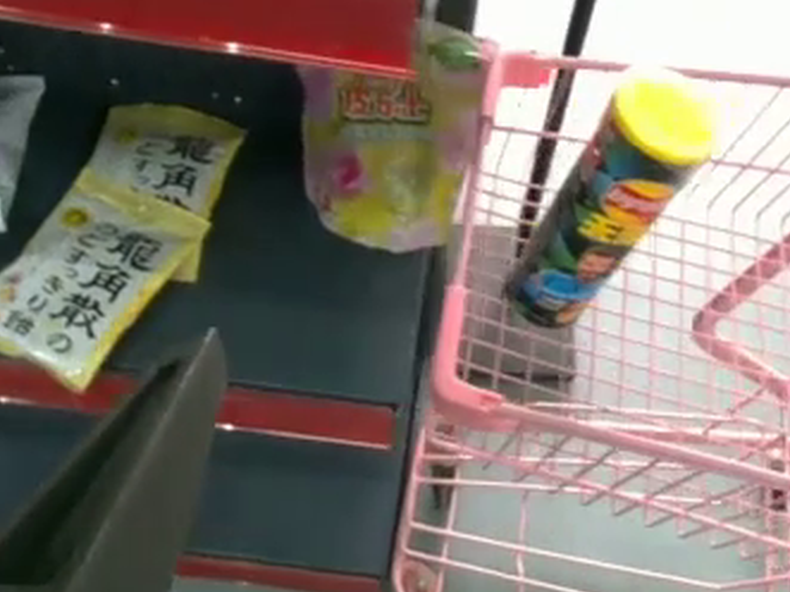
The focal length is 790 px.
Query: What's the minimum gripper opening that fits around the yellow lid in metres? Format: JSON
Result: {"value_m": 0.058}
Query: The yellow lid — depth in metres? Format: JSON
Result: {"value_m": 0.447}
